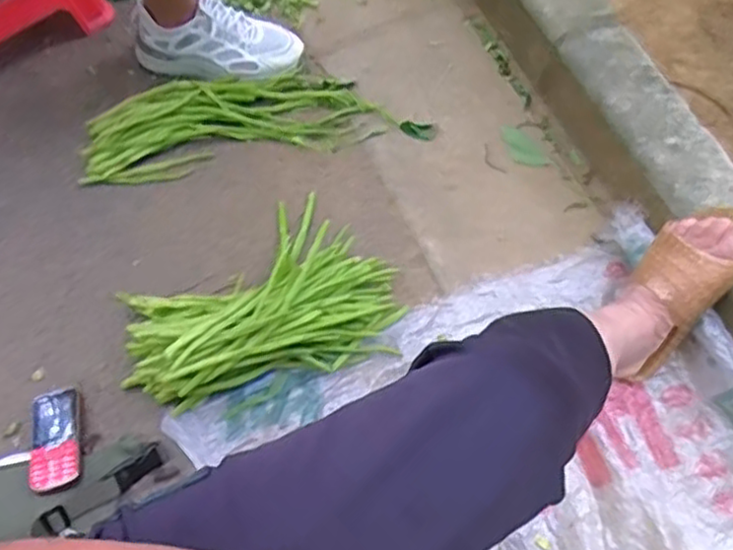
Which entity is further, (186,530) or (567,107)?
(567,107)

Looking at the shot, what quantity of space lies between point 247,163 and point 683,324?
1.824ft

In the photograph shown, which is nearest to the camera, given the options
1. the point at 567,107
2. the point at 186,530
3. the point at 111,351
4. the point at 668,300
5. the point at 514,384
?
the point at 186,530

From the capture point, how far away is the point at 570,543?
0.749 metres

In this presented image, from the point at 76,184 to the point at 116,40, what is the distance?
22.7 cm

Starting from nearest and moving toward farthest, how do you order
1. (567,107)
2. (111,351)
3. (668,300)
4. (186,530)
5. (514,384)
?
(186,530), (514,384), (668,300), (111,351), (567,107)

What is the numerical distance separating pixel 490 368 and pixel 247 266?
48.3cm

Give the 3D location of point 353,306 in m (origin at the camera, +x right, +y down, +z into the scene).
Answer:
(-0.015, 0.035, 0.792)

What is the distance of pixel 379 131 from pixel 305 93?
0.113 meters

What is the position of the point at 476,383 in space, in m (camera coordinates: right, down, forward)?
(0.066, 0.065, 0.419)

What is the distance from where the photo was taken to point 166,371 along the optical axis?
720 millimetres

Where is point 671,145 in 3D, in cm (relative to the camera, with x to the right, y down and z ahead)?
(34.5, -14.7, 79.1)

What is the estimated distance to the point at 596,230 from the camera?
879 mm

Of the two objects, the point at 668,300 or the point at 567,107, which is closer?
the point at 668,300

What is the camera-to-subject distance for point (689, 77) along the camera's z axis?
925 millimetres

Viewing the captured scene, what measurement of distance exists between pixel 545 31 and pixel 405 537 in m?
0.689

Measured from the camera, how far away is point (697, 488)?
0.756 meters

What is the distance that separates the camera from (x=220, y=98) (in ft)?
2.976

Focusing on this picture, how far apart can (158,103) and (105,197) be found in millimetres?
138

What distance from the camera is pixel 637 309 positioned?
0.726 m

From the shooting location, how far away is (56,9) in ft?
2.906

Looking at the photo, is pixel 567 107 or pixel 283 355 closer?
pixel 283 355

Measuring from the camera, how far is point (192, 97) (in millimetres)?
898
